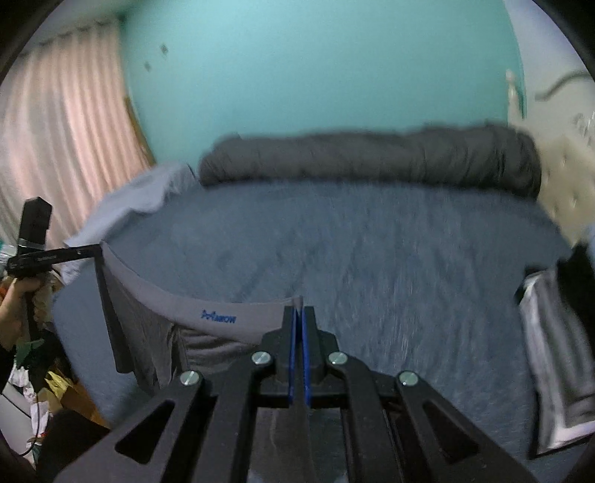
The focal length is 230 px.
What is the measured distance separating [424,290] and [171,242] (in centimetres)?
88.0

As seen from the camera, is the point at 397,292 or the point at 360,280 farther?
the point at 360,280

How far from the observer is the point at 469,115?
720 mm

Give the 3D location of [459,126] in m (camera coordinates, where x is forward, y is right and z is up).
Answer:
(0.776, 0.789, 0.630)

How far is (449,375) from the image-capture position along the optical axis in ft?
0.912

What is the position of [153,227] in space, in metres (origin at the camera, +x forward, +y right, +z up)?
(0.992, -0.728, 0.141)

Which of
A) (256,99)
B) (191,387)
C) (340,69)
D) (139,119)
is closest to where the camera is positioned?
(191,387)

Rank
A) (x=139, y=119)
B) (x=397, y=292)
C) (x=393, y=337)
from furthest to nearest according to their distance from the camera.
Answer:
1. (x=139, y=119)
2. (x=397, y=292)
3. (x=393, y=337)

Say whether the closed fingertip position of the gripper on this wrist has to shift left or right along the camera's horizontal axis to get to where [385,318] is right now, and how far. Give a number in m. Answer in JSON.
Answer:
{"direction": "right", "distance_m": 0.169}

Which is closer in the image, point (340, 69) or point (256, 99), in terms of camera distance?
point (340, 69)

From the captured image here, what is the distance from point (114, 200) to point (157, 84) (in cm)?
104.8

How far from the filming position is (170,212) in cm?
110.1

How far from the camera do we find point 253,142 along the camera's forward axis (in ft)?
3.784

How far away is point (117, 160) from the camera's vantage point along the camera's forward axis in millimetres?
1438

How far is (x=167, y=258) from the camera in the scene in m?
0.738

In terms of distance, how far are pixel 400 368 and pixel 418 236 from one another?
1.297 ft

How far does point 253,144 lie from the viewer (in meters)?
1.127

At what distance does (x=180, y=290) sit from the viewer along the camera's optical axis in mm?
586

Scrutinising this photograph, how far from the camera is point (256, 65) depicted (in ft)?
3.216

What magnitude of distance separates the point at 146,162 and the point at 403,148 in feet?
7.086

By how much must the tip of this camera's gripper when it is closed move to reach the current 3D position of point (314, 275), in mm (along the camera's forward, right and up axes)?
(415, 40, -12)

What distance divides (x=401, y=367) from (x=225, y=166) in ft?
3.869

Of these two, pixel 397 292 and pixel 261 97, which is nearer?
pixel 397 292

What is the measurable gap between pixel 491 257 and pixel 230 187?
3.968 feet

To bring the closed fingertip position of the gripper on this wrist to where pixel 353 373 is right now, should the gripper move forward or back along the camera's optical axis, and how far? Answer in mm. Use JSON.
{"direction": "back", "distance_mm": 57}

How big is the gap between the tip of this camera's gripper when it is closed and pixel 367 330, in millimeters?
317

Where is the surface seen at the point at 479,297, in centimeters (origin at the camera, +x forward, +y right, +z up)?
(37.5, 39.3, -9.0)
